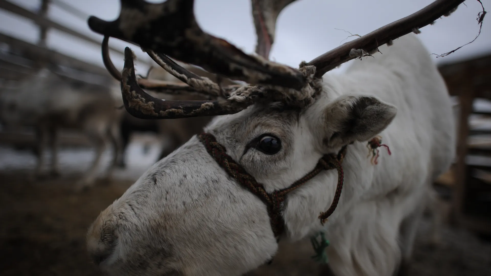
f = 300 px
The z-distance from the camera to the green string is 618mm.
The camera sees the braided rope halter at a depth of 485mm.
Of the pair the spot at (219, 132) and the spot at (382, 227), the one farther out is the spot at (382, 227).
Straight-line distance, the spot at (390, 207) to the green string at (319, 248): 195mm.
The estimated distance from the spot at (382, 227) to the braided rope halter at (276, 195) is 319mm.
